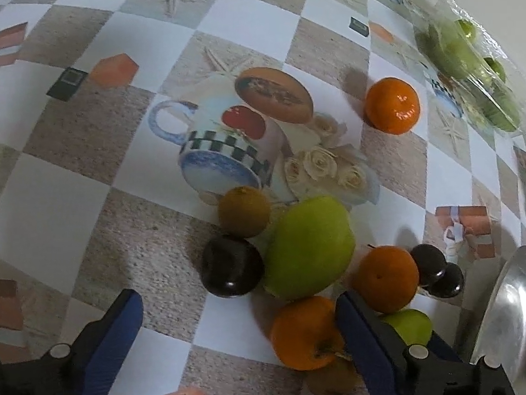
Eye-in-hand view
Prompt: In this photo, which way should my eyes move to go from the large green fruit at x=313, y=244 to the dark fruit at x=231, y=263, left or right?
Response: left

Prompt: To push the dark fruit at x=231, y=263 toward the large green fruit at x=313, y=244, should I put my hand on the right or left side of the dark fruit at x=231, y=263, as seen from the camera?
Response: left

